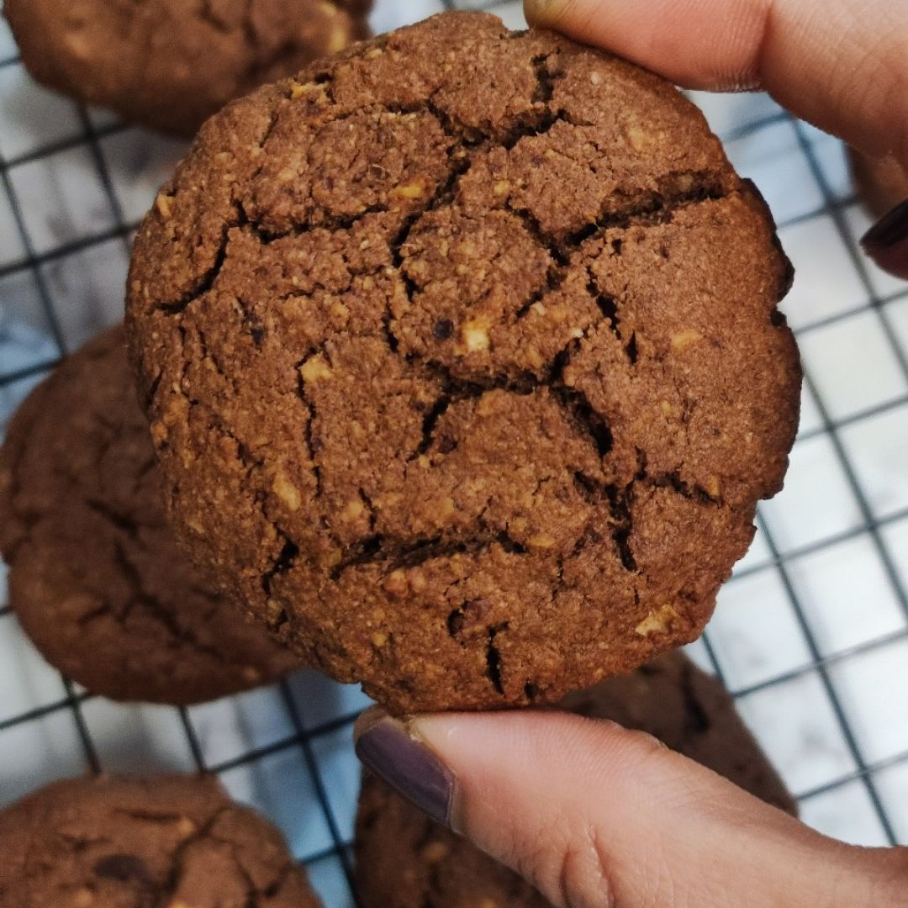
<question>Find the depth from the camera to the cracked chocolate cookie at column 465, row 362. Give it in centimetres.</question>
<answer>About 15.9 centimetres.</answer>
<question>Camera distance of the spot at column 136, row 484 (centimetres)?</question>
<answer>About 23.7 centimetres.</answer>
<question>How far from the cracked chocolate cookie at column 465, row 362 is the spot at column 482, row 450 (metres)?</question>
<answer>About 0.010 metres.</answer>
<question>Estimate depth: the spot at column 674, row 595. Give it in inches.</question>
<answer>About 6.7 inches.</answer>
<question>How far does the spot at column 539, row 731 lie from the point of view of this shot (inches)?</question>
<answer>About 6.9 inches.</answer>
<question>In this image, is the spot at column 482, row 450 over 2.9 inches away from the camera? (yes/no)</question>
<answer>Yes.</answer>
